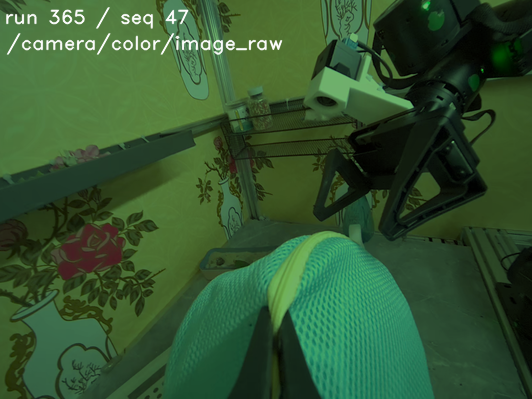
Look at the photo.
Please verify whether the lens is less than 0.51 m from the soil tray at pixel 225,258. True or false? false
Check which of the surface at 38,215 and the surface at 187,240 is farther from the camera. The more distant is the surface at 187,240.
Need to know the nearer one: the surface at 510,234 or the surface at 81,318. The surface at 81,318 is closer.
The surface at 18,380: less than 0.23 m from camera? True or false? false
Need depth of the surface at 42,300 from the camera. Roughly 0.423 m.
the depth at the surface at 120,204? Approximately 0.533 m.
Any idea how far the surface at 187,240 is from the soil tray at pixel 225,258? That's roughly 0.136 m.
